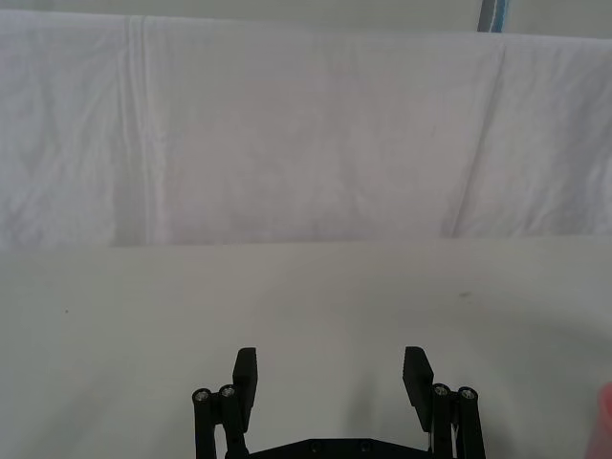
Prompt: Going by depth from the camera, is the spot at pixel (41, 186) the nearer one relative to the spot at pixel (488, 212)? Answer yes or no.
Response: yes

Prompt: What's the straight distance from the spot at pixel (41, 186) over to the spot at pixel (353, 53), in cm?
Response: Looks like 47.5cm.

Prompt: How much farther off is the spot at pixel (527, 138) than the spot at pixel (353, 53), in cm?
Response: Approximately 8.6cm.

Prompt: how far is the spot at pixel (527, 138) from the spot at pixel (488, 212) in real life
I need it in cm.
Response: 13.1cm

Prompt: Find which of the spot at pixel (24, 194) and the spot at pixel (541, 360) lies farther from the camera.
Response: The farther one is the spot at pixel (24, 194).

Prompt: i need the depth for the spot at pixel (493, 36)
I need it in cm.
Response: Around 51.4cm.

